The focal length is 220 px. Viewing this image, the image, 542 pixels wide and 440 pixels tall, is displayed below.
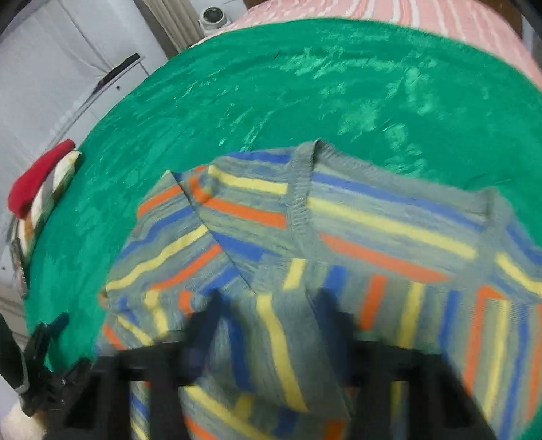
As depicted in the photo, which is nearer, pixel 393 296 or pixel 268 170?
pixel 393 296

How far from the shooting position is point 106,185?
279 mm

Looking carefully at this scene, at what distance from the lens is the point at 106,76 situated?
52.97 inches

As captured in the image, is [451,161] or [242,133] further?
[242,133]

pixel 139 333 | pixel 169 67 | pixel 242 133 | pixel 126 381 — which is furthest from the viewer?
pixel 169 67

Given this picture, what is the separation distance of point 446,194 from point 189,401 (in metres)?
0.228

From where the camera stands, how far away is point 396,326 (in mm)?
99

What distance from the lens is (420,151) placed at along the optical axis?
0.153m

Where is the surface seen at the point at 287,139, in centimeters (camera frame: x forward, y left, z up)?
(19.8, -1.5, 7.4)

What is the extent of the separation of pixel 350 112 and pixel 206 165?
153 millimetres

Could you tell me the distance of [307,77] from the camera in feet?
0.844

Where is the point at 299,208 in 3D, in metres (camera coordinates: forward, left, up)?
(0.156, -0.020, 0.008)

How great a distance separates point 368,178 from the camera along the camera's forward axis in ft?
0.500

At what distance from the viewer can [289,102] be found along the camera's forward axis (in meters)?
0.232

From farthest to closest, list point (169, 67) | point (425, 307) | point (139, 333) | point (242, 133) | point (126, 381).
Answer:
point (169, 67) → point (242, 133) → point (139, 333) → point (425, 307) → point (126, 381)

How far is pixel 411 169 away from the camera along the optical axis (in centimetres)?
14.7

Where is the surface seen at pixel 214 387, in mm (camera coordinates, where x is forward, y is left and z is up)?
(106, 34, -101)

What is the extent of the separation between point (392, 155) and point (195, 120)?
9.71 inches

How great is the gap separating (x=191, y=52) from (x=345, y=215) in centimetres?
85.2

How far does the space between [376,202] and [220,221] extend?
115 millimetres

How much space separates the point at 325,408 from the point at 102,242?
0.277m

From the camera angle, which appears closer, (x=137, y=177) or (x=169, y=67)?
(x=137, y=177)

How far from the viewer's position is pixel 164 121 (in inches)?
12.23
